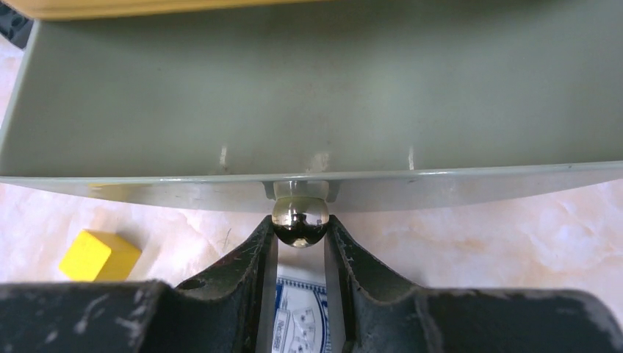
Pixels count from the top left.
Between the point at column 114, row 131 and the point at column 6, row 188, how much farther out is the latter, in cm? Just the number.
7.7
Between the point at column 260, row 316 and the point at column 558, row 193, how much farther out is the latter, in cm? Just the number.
8.3
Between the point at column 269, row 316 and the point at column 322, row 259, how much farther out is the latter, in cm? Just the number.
7.4
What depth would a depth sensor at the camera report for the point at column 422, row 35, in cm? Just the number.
18.9
